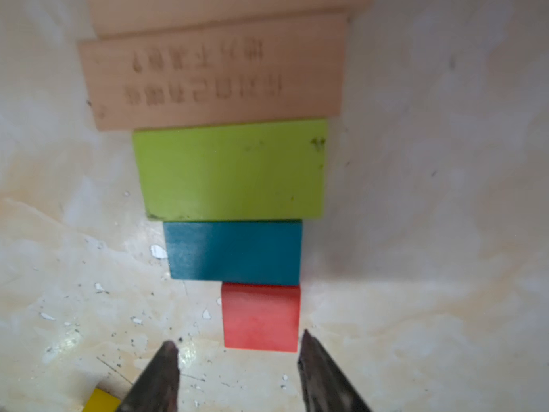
Has the red block at pixel <261, 317> got more than 76 millimetres of space between it and the camera?
a) No
b) Yes
b)

Depth to the surface at <4, 399>, please.
a) 69 millimetres
b) 151 millimetres
b)

Tell me how far into the scene the surface at <450, 352> sits, measured from the camera.
a) 551 millimetres
b) 271 millimetres
c) 133 millimetres
c)

How far back from the lens is the surface at <294, 245>?
a) 147 millimetres
b) 97 millimetres
c) 223 millimetres
b)

From the camera's point of view, is the surface at <156, 52> or the surface at <499, 325> farther away?
a) the surface at <156, 52>
b) the surface at <499, 325>
b)

